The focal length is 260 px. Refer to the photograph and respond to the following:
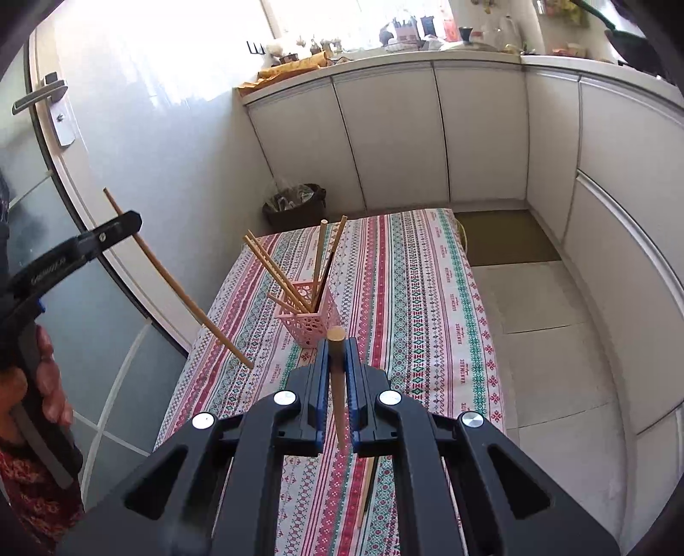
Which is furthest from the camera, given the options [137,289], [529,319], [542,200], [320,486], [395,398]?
[542,200]

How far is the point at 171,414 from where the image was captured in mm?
394

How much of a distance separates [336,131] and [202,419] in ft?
3.660

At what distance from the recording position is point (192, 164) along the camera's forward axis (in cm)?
67.3

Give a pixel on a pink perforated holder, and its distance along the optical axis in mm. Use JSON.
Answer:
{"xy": [309, 323], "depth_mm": 399}

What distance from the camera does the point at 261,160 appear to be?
1.058 m

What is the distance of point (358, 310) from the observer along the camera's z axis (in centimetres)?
49.2

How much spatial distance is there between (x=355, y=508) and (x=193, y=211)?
820 millimetres

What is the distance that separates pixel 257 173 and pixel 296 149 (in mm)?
200

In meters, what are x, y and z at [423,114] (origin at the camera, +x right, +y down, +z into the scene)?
(0.336, -0.662, 0.843)

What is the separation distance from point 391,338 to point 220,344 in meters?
0.352

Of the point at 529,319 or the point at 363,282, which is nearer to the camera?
the point at 363,282

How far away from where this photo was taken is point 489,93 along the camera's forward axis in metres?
0.700

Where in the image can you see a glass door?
(56,223)

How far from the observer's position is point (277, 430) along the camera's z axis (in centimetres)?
6.8

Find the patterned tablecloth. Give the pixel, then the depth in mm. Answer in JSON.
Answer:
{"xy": [411, 300], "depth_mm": 476}

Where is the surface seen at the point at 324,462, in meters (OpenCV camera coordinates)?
(-0.019, 0.246, 0.300)

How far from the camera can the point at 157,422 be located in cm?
39.1

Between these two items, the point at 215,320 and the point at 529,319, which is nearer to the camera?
the point at 215,320

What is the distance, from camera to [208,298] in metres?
0.745
